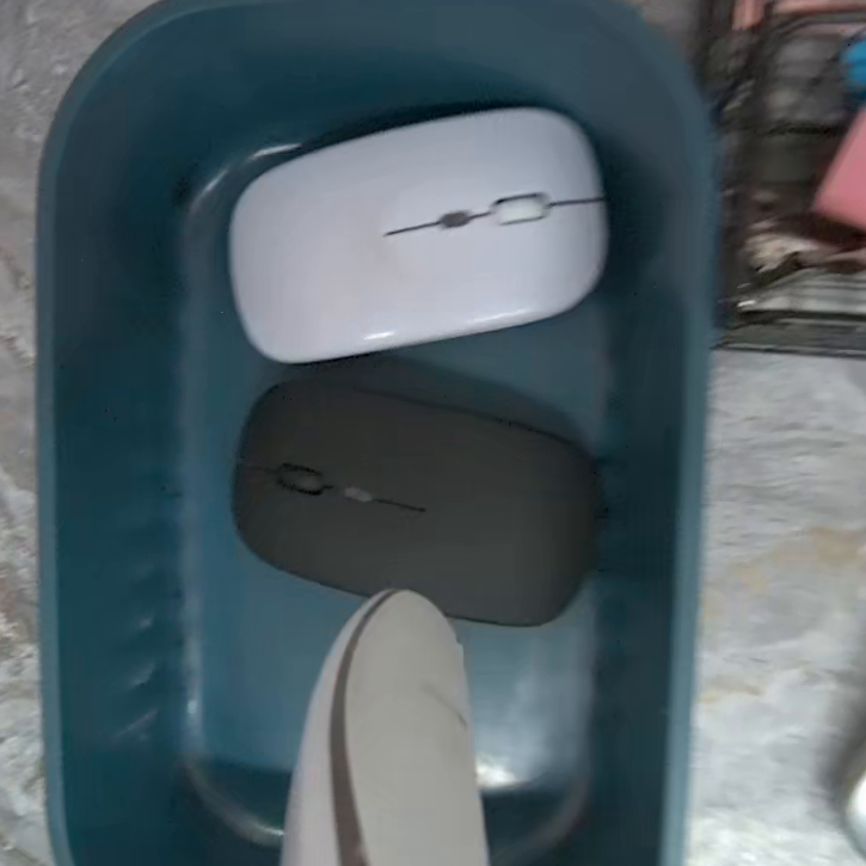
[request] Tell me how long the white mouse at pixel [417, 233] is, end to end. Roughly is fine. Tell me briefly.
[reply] About 11 centimeters.
